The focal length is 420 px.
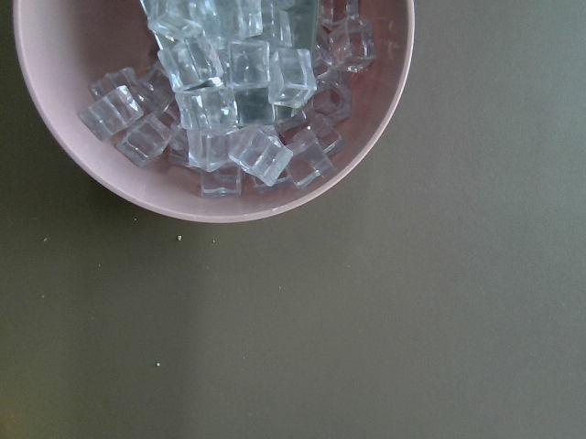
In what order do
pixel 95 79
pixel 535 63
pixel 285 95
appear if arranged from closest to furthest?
pixel 285 95
pixel 95 79
pixel 535 63

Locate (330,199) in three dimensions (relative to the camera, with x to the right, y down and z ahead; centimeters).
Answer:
(2.7, -1.4, 31.9)

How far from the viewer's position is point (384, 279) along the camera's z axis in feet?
1.069

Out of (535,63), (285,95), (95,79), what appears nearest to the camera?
(285,95)

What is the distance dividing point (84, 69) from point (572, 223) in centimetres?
36.1

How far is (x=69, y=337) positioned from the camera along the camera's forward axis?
1.051 feet

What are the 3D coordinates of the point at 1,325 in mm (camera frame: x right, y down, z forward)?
(-220, 81, 317)

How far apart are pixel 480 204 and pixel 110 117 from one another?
0.265 metres

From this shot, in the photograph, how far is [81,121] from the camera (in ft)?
0.785

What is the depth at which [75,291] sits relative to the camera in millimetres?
317

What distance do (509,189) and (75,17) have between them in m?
0.315

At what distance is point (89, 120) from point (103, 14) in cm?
7.3

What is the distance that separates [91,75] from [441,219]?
0.260 metres

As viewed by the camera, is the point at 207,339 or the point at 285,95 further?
the point at 207,339

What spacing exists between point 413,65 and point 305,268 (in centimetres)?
17.1

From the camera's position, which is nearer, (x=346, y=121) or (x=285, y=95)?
(x=285, y=95)

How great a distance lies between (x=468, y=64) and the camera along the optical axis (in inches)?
12.34

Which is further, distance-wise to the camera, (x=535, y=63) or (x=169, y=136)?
(x=535, y=63)

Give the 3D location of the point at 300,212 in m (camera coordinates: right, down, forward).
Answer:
(0.005, -0.004, 0.319)

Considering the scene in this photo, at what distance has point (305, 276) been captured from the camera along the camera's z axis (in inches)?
12.73

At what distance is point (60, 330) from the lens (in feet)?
1.049

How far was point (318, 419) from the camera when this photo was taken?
334 mm

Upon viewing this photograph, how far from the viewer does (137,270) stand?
31.8 centimetres
